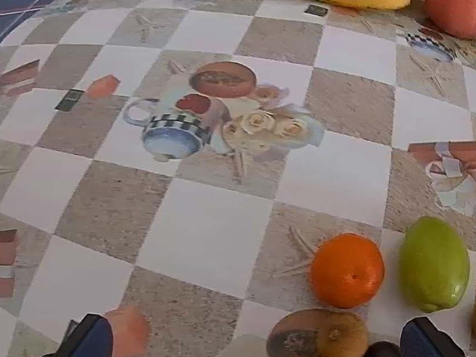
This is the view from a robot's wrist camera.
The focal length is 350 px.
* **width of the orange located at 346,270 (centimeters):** 3.5
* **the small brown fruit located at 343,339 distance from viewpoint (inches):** 5.9
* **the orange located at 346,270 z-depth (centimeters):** 15.7
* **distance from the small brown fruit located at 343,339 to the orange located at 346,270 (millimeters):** 32
